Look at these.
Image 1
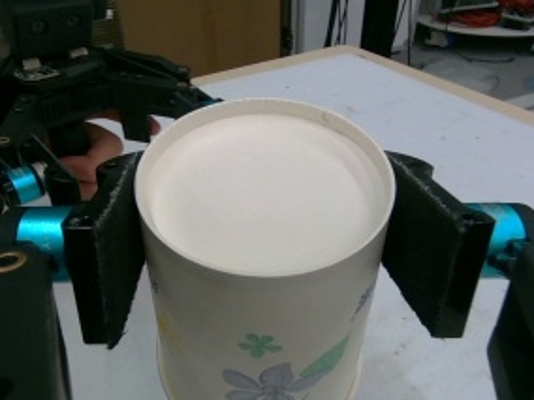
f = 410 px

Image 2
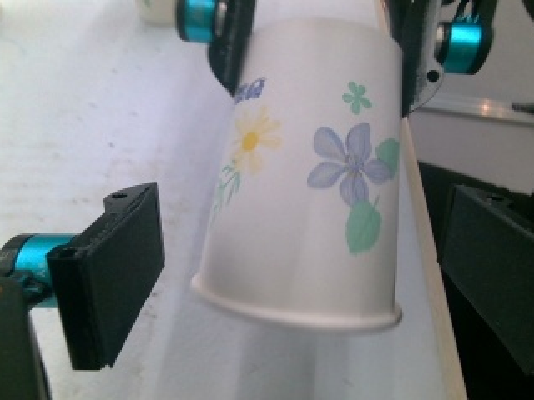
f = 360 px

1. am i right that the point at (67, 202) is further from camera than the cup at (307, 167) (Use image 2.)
yes
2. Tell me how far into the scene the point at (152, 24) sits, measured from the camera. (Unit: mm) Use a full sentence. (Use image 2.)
The point at (152, 24) is at a depth of 332 mm.
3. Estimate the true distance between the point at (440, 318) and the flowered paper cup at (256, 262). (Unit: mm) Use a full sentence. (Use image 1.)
The straight-line distance between the point at (440, 318) and the flowered paper cup at (256, 262) is 38 mm.
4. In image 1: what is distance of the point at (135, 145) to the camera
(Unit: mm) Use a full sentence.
The point at (135, 145) lies at roughly 432 mm from the camera.
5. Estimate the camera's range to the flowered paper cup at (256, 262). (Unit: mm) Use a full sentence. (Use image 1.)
Looking through the camera, the flowered paper cup at (256, 262) is about 78 mm away.
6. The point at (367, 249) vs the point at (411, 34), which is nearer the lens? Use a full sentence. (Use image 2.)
Looking at the point at (367, 249) and the point at (411, 34), what sits nearer the lens is the point at (367, 249).
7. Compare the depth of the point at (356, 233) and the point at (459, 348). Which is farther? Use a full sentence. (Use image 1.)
Of the point at (356, 233) and the point at (459, 348), the camera is farther from the point at (459, 348).
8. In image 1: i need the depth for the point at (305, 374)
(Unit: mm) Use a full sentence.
In camera coordinates, the point at (305, 374) has a depth of 95 mm.
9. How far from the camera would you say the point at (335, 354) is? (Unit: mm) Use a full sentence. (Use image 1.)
Measured from the camera, the point at (335, 354) is 98 mm away.
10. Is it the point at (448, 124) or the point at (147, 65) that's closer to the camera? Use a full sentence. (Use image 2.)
When the point at (448, 124) and the point at (147, 65) are compared by distance to the camera, the closer is the point at (147, 65).
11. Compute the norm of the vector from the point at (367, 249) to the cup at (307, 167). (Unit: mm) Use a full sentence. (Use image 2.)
The direct distance between the point at (367, 249) and the cup at (307, 167) works out to 26 mm.
